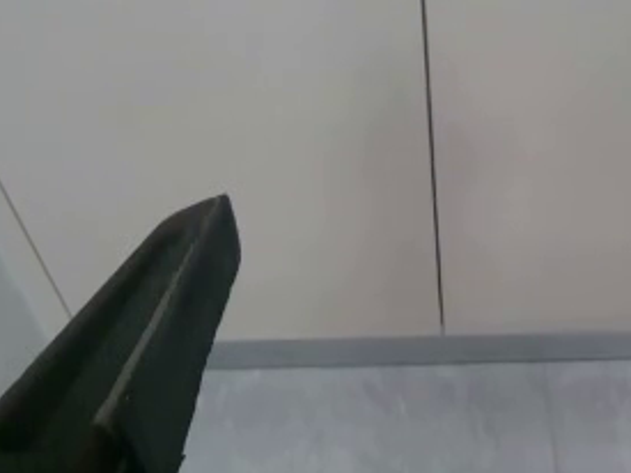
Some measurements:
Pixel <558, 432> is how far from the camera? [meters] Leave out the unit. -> 0.845
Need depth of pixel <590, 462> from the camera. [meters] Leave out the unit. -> 0.811
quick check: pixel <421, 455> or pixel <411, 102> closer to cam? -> pixel <411, 102>
